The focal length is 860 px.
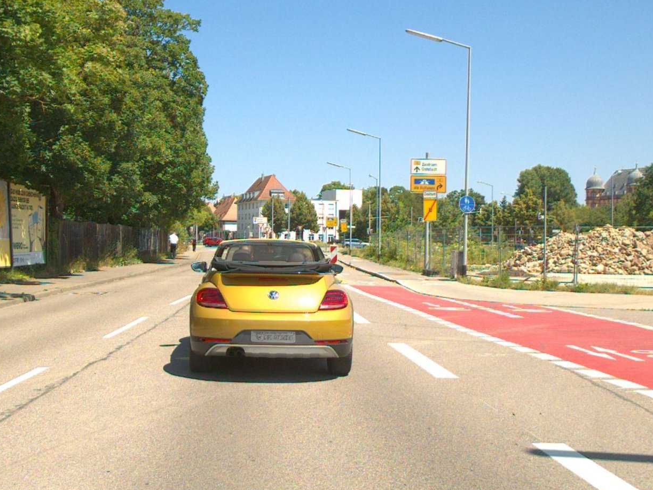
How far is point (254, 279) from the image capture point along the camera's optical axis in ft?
27.8

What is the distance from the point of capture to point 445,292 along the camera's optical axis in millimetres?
27691

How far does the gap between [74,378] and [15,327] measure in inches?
238

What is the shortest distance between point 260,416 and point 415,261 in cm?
3933

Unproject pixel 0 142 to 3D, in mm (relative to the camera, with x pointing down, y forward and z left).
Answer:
(-2220, 19241, 7447)

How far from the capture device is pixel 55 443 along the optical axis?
628 cm

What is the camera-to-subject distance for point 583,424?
762 cm

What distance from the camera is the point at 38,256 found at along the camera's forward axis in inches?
1155

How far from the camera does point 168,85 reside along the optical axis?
4860cm

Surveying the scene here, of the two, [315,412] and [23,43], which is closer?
[315,412]

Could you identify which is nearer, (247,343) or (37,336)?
(247,343)

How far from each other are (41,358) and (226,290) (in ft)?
11.5

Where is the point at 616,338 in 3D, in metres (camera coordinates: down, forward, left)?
(1.47, 14.73, -4.82)

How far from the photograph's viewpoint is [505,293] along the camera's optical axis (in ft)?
91.0

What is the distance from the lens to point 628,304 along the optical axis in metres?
23.3

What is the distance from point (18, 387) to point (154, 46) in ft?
141

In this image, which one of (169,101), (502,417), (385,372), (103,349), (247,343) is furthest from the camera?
(169,101)

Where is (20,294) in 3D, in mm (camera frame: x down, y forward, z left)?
(1224, 21707, 7860)

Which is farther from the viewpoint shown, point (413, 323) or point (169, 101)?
point (169, 101)

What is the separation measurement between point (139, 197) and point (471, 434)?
3502 centimetres

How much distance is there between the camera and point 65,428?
687cm

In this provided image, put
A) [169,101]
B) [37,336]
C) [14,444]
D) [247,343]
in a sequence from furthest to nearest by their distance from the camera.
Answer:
[169,101] → [37,336] → [247,343] → [14,444]

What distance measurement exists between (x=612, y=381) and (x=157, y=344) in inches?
239
